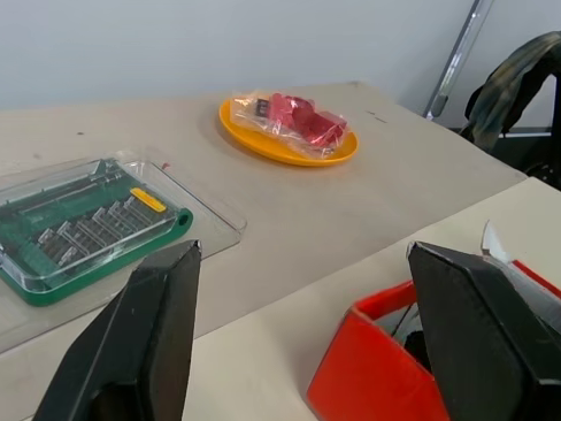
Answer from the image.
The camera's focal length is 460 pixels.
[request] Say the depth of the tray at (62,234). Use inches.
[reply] 12.7
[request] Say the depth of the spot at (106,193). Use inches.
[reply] 14.7
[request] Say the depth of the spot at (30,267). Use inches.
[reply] 11.6
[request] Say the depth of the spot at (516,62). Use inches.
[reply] 43.4
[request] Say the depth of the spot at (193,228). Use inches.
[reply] 15.9
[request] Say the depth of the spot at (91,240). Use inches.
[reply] 12.7
